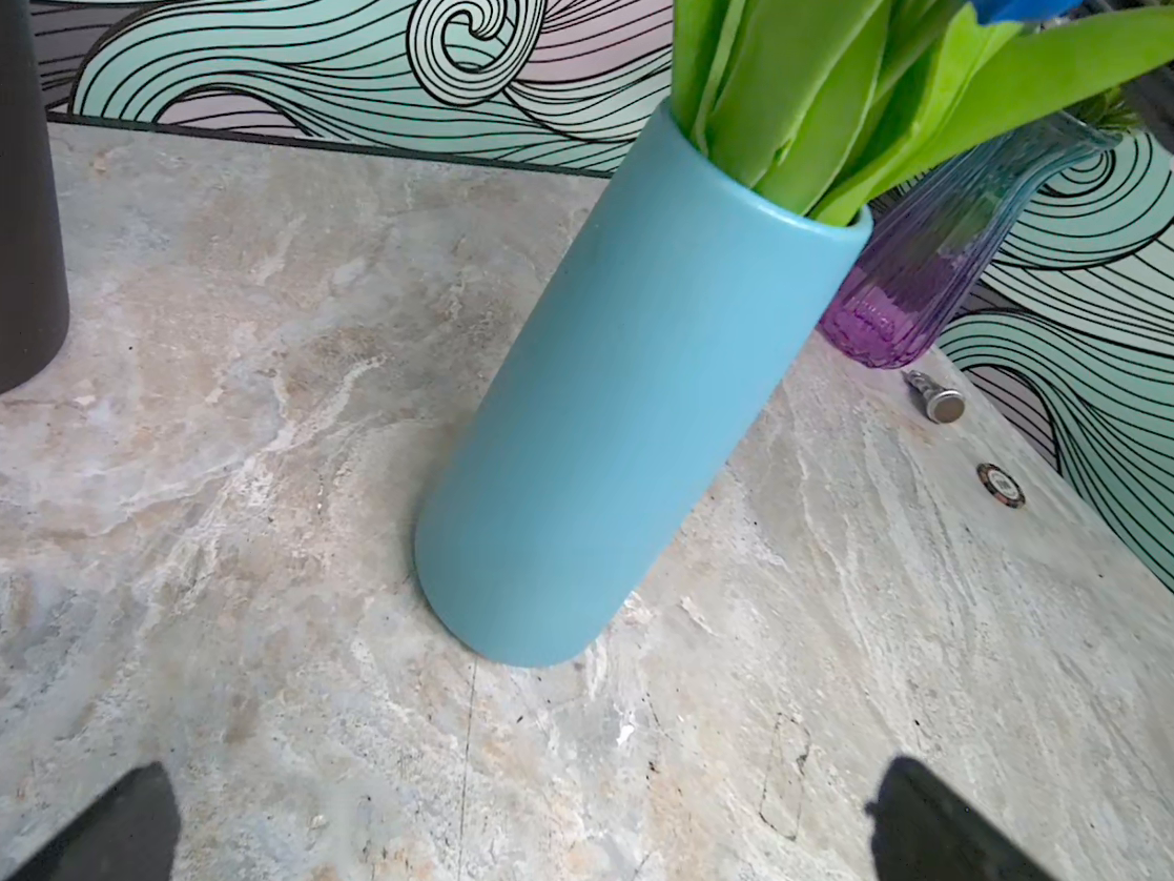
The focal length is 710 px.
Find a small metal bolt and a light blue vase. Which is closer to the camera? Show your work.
Small metal bolt: pixel (939, 398), depth ≈ 60.0 cm
Light blue vase: pixel (694, 284), depth ≈ 19.9 cm
Compare the depths: 19.9 < 60.0
Answer: light blue vase
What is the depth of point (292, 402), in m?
0.371
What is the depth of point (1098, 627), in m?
0.508
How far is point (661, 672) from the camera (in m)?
0.349
